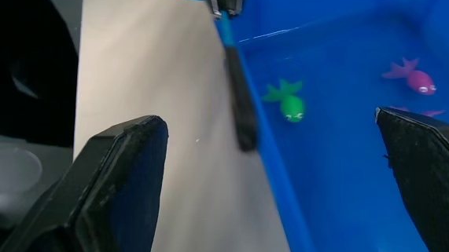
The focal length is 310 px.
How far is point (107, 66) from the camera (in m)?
0.305
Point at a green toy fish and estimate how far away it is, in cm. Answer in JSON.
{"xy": [291, 104], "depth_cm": 23.2}
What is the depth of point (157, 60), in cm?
30.2
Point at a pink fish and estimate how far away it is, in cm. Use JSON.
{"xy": [420, 81], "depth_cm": 23.8}
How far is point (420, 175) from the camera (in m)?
0.076
